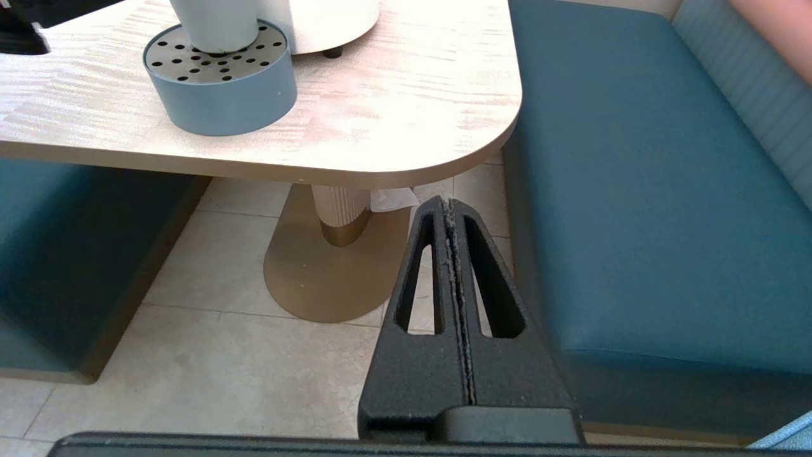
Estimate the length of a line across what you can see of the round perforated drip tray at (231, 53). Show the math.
True size ≈ 11.6 cm
Opposite edges: (145, 58), (285, 50)
Size in pixels = √((285 − 145)² + (58 − 50)²) = 140 px
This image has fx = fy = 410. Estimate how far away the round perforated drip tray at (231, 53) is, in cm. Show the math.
Depth = focal length × true size / size in pixels = 410 × 11.6 / 140 = 34.0 cm
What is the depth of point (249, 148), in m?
0.346
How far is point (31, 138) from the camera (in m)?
0.351
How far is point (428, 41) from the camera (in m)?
0.458
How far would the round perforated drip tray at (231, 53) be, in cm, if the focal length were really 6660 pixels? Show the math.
Depth = focal length × true size / size in pixels = 6660 × 11.6 / 140 = 551.8 cm
